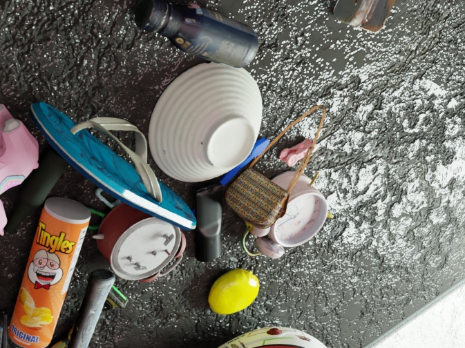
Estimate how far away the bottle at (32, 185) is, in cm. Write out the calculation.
Edges: (59, 155), (6, 233)
Physical span parallel to the image plane ≈ 11.9 cm
Span in the image = √((59 - 6)² + (233 - 155)²) = 94 px
Focal length ≈ 630 px
Depth = focal length · physical span / span in the image = 630 · 11.9 / 94 = 79.8 cm
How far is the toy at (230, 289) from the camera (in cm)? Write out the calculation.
Edges: (209, 291), (258, 291)
Physical span parallel to the image plane ≈ 8.3 cm
Span in the image = 258 - 209 = 49 px
Depth = focal length · physical span / span in the image = 630 · 8.3 / 49 = 106.7 cm
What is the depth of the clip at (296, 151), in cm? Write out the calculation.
Edges: (286, 164), (311, 139)
Physical span parallel to the image plane ≈ 5.3 cm
Span in the image = √((311 - 286)² + (164 - 139)²) = 35 px
Depth = focal length · physical span / span in the image = 630 · 5.3 / 35 = 95.4 cm
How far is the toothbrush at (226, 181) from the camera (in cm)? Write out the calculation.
Edges: (262, 137), (207, 236)
Physical span parallel to the image plane ≈ 16.9 cm
Span in the image = √((262 - 207)² + (236 - 137)²) = 113 px
Depth = focal length · physical span / span in the image = 630 · 16.9 / 113 = 94.2 cm
